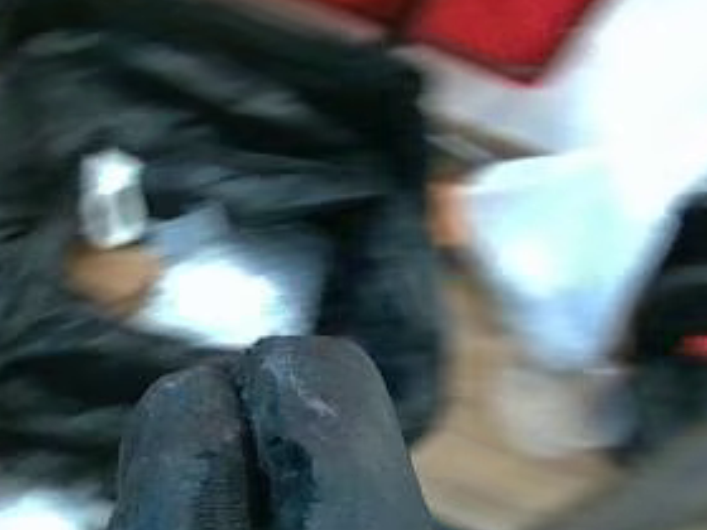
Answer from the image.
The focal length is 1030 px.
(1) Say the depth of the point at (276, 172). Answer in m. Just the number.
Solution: 1.020
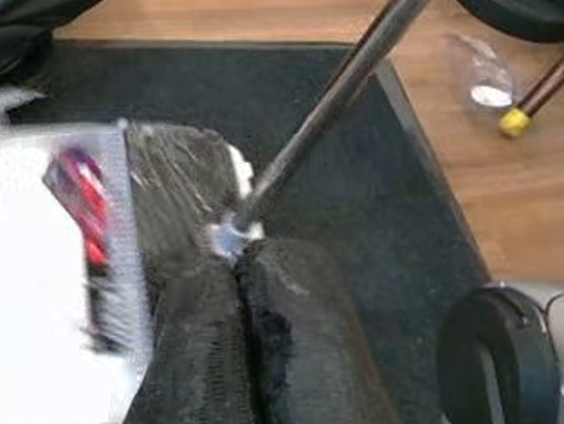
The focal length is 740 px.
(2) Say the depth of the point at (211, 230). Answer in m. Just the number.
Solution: 0.581
